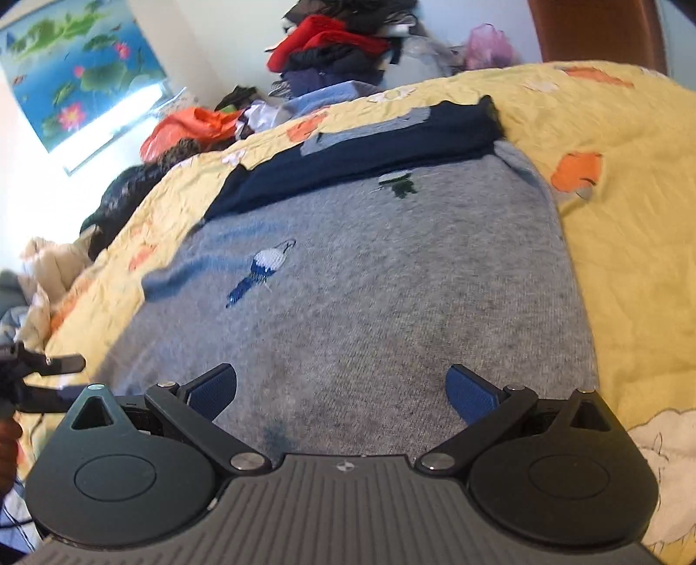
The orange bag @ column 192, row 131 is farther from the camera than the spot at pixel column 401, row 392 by 30.9 inches.
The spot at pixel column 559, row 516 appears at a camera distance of 1.3 inches.
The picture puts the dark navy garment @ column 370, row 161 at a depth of 13.0 inches.
